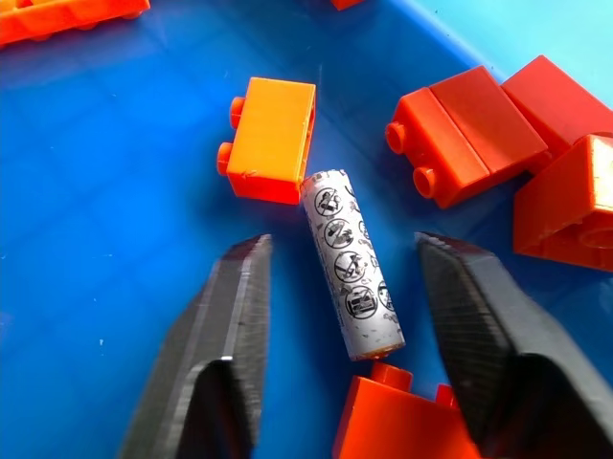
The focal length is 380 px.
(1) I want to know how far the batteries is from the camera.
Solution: By my estimate, the batteries are 9.2 centimetres from the camera.
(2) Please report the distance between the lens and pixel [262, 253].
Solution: Pixel [262, 253] sits 8.9 centimetres from the camera.
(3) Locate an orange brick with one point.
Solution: [273, 138]
